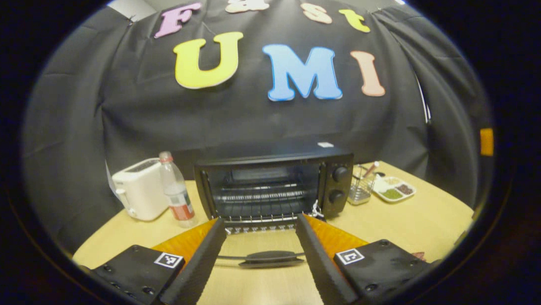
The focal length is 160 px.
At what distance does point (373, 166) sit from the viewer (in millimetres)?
345

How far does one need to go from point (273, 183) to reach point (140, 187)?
1.416 ft

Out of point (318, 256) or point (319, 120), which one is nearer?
point (318, 256)

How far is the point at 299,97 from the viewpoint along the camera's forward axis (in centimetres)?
66.6

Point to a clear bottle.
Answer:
[176,195]

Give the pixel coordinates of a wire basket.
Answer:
(360, 189)

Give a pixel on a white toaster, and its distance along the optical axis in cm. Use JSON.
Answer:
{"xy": [141, 195], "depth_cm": 33.1}

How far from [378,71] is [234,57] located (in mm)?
831

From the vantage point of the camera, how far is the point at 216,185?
0.411 meters

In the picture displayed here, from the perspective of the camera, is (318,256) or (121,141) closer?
(318,256)

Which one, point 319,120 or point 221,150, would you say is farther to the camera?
point 319,120

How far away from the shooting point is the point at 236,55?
0.588 metres

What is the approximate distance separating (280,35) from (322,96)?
41.4 centimetres

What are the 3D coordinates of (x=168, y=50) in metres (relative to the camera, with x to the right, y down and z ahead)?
(-0.518, -0.606, 0.531)

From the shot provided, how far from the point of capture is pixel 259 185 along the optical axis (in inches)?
20.70

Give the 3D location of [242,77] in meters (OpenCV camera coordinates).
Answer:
(-0.118, -0.374, 0.617)

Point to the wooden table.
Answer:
(414, 220)

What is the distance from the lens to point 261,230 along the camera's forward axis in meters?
0.370

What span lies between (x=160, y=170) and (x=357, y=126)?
0.848 meters

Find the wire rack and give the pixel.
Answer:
(260,195)

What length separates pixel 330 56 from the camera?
2.087 ft

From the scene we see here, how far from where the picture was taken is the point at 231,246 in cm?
30.9

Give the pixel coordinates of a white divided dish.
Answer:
[393,189]
